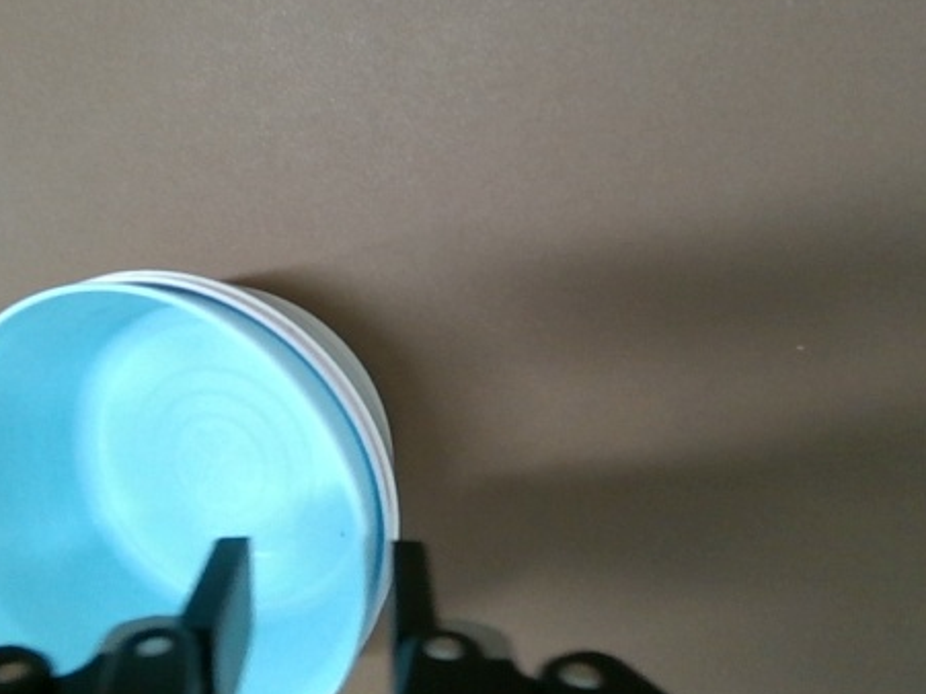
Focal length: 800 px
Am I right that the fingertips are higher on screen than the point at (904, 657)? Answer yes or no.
Yes.
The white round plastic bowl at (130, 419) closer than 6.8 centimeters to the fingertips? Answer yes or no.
No.
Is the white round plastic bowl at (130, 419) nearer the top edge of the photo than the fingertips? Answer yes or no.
Yes.
